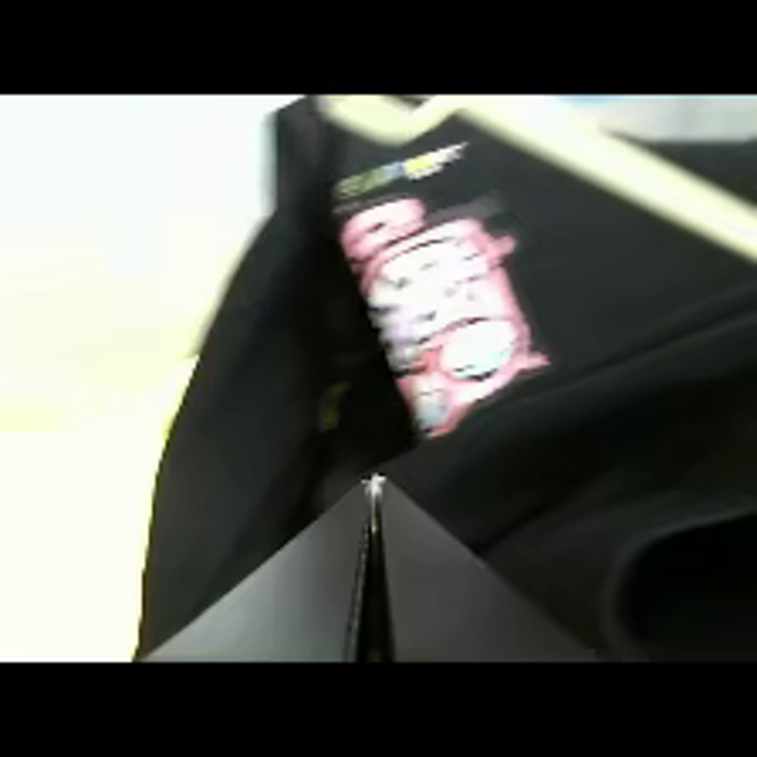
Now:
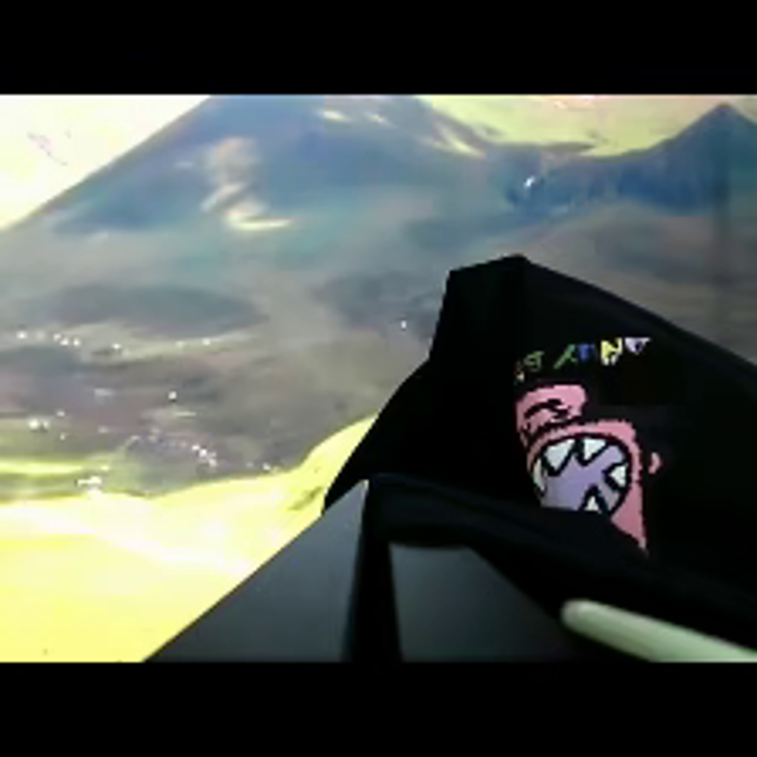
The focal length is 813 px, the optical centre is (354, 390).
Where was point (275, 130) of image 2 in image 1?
out of view
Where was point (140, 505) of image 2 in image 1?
out of view
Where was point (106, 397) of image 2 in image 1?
out of view
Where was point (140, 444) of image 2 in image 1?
out of view
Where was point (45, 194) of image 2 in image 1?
out of view
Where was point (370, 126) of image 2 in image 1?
out of view
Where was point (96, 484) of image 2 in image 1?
out of view
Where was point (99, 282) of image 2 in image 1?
out of view
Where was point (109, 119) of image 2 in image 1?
out of view
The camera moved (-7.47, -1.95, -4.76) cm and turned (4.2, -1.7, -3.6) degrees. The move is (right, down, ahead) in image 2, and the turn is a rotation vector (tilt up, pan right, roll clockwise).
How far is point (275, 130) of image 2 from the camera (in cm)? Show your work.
In image 1: out of view, so can't triangulate
Estimated depth ≈ 42.4 cm
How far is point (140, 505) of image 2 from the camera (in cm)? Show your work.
In image 1: out of view, so can't triangulate
Estimated depth ≈ 42.4 cm
